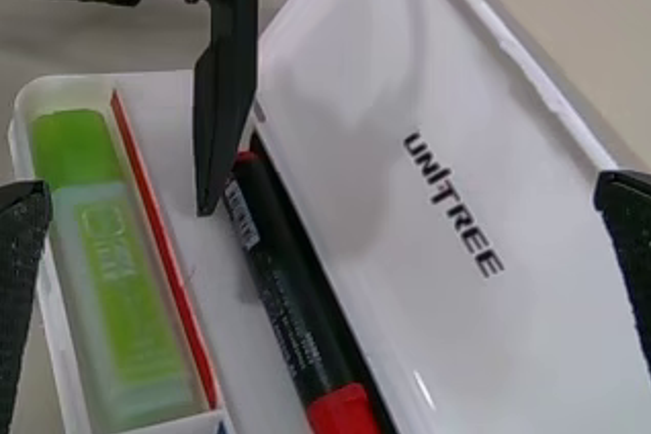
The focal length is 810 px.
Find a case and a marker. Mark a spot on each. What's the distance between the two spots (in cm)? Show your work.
Case: at (435, 160), depth: about 24.0 cm
Marker: at (336, 400), depth: about 22.9 cm
Offset in the image plane: about 7.4 cm
Depth offset = 24.0 - 22.9 = 1.1 cm
Straight-line distance = sqrt(offset in the image plane^2 + depth offset^2) = sqrt(7.4^2 + 1.1^2) = 7.5 cm
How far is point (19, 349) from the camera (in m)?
0.09
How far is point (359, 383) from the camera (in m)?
0.23
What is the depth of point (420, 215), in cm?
24.1
